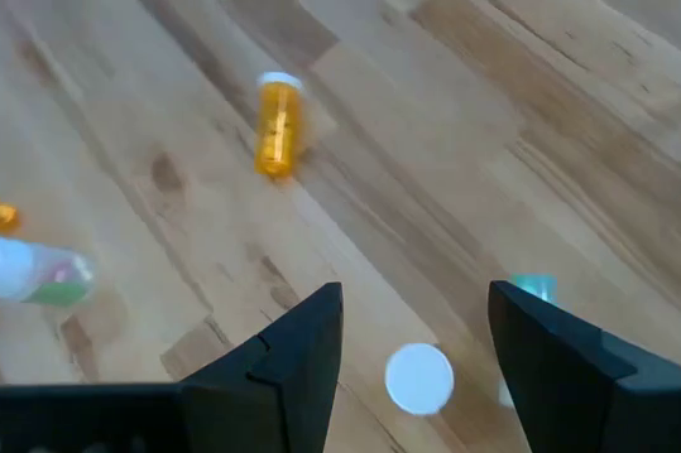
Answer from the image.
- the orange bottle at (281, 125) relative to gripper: 7.6 centimetres to the left / 2.6 centimetres up / 16.9 centimetres forward
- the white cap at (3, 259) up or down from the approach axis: down
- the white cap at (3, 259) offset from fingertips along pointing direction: 9.4 centimetres
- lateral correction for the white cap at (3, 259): 20.7 centimetres to the left
